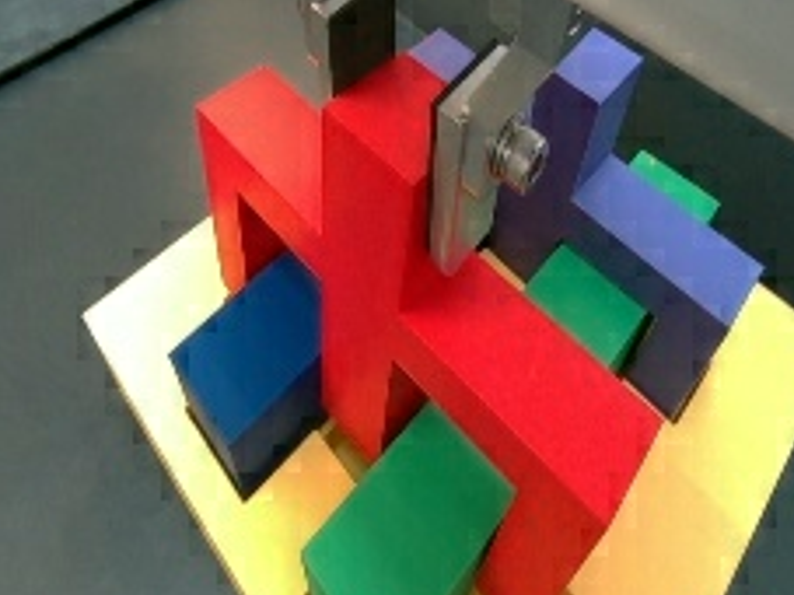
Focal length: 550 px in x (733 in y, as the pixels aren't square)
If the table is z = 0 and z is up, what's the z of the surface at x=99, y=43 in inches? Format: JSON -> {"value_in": 0.0}
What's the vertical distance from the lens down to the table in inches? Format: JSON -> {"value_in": 9.5}
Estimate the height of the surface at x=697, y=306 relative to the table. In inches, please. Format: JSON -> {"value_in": 3.8}
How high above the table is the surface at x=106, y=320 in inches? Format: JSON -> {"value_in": 2.1}
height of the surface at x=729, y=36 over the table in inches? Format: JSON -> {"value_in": 8.2}
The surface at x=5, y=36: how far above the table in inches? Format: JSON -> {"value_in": 0.7}
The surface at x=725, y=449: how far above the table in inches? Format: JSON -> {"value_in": 2.1}
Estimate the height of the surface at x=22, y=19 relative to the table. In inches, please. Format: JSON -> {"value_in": 0.8}
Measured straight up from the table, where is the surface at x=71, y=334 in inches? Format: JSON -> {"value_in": 0.0}
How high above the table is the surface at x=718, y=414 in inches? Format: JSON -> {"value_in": 2.1}
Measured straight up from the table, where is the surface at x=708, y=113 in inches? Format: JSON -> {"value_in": 2.2}
